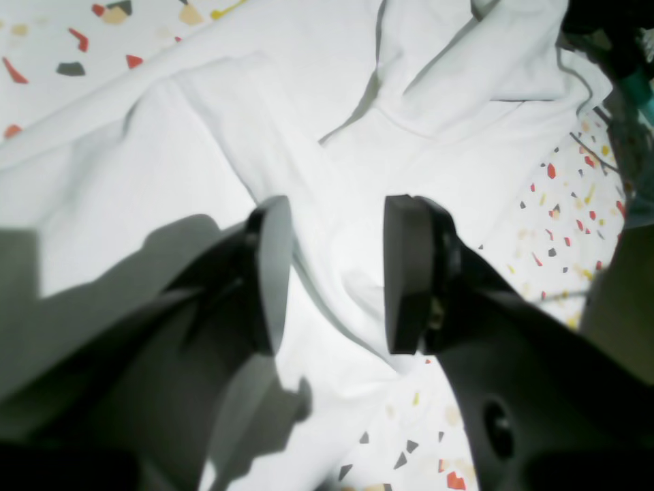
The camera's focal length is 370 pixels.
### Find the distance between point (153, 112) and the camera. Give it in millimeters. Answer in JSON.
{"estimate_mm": 182}

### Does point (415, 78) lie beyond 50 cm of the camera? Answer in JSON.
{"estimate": false}

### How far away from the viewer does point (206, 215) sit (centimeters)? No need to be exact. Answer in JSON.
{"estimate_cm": 18}

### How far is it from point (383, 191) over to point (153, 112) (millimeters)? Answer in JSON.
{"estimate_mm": 128}

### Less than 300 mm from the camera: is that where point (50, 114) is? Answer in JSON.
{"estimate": true}

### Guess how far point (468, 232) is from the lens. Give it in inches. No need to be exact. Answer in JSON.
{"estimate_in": 10}

